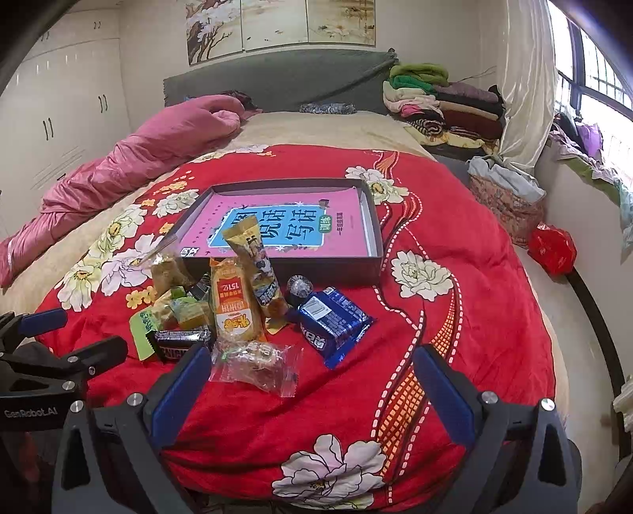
the surface at <187, 265> to the surface at <366, 289> straight line: 22.3 centimeters
depth of the surface at <255, 165>: 58.2 centimeters
distance from camera to the surface at <187, 265>: 28.0 centimeters
the surface at <472, 432> z distance from camera: 5.3 centimeters
distance camera to the surface at <467, 102>: 115.3 centimeters
farthest of the surface at <366, 289> and the surface at <201, 323>: the surface at <366, 289>
depth reading for the surface at <451, 246>: 31.7 centimeters
